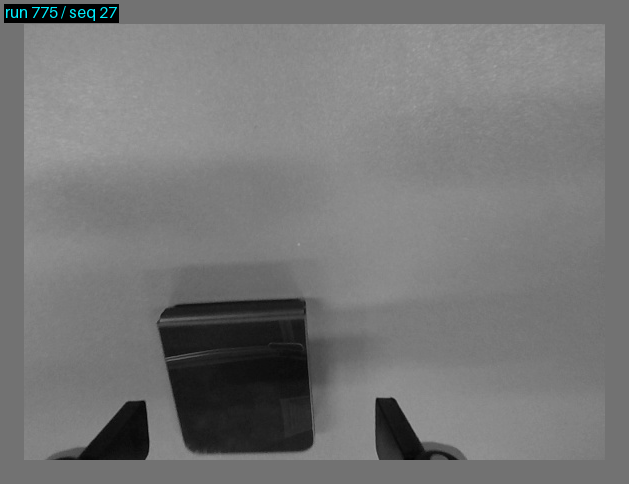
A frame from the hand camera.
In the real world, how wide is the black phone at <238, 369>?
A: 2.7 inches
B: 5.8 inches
A
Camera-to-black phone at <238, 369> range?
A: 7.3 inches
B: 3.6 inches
A
